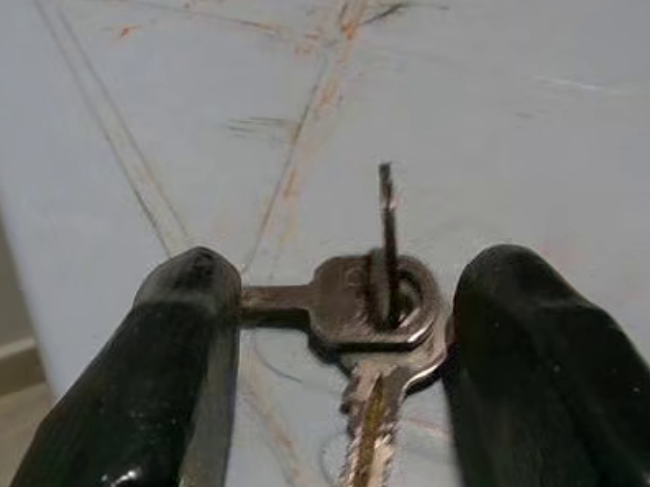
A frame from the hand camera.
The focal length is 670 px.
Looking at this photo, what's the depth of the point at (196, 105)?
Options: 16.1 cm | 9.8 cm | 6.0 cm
16.1 cm
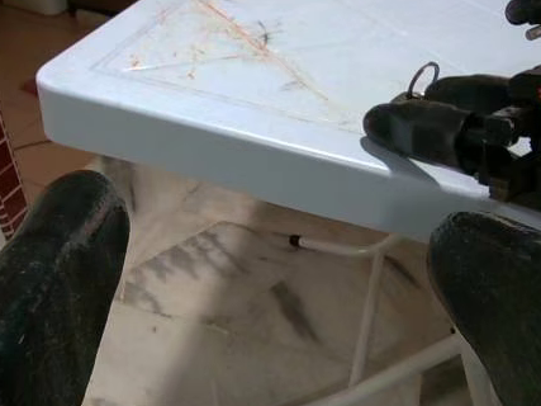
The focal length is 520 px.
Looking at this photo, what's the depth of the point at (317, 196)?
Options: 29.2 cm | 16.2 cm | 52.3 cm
29.2 cm
